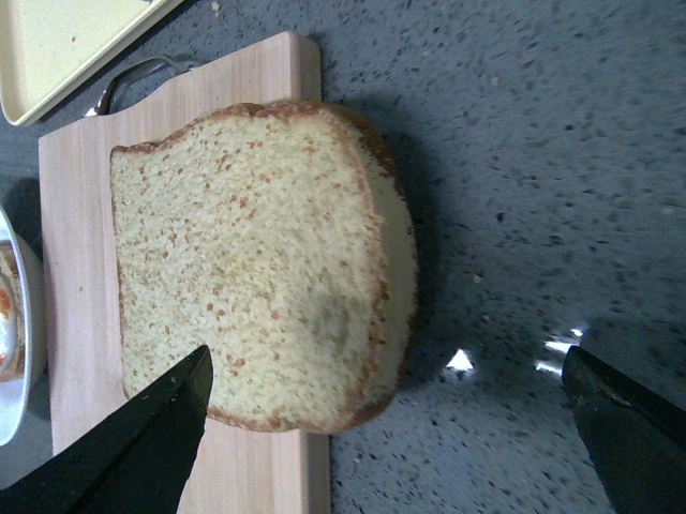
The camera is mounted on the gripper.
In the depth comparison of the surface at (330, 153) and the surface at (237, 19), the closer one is the surface at (330, 153).
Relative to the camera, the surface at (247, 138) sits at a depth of 0.135 m.
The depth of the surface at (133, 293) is 0.181 m.
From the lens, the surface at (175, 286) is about 0.162 m away.
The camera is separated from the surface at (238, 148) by 0.137 m.
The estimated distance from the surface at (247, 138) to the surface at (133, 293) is 0.092 m.
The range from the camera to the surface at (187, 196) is 0.155 m.
